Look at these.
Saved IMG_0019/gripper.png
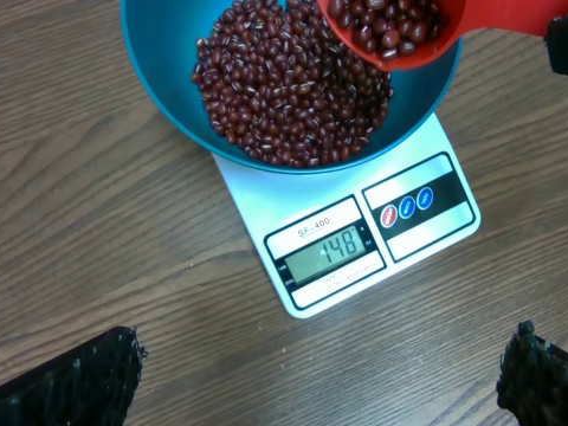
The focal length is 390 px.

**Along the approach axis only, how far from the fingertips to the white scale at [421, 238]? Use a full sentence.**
Ignoring sideways offset, the white scale at [421, 238] is ahead of the fingertips along the gripper's pointing direction by 16.3 cm.

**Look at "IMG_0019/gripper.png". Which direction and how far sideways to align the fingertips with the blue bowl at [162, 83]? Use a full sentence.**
I need to move sideways to line up with the blue bowl at [162, 83], and the move is 8.4 cm to the left.

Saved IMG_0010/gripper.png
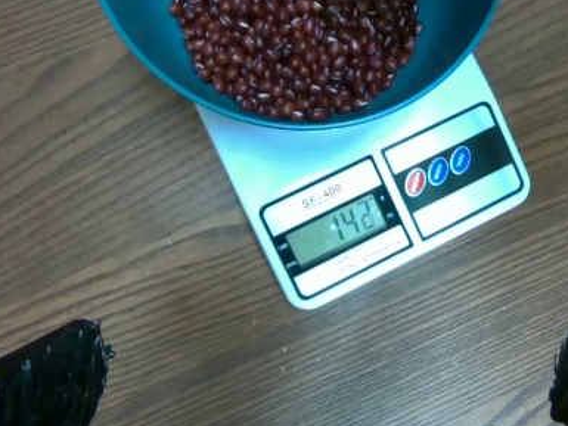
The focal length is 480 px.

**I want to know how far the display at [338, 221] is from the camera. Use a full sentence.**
The camera sees the display at [338, 221] at a depth of 26.1 cm.

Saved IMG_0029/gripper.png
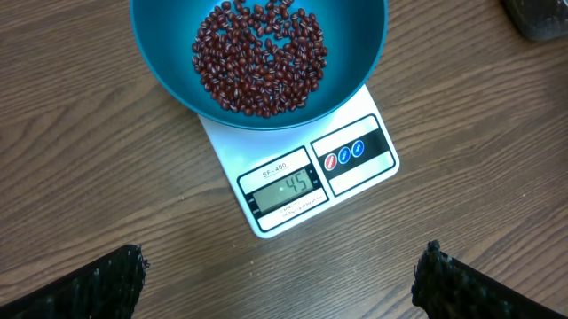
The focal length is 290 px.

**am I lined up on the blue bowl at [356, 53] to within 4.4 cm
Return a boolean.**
false

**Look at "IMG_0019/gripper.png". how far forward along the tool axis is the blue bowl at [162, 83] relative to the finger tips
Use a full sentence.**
Moving straight along its axis, the tool tip reaches the level of the blue bowl at [162, 83] after 13.3 cm.

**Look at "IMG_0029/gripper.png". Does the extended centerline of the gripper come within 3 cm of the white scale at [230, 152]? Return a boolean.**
false

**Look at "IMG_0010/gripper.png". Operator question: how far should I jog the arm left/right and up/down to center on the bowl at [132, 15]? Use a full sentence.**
To line the gripper up with the bowl at [132, 15], it should move 8.4 cm to the left and 4.7 cm up.

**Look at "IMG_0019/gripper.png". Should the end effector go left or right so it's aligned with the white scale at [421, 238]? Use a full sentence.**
The lateral correction needed for the white scale at [421, 238] is to the right.

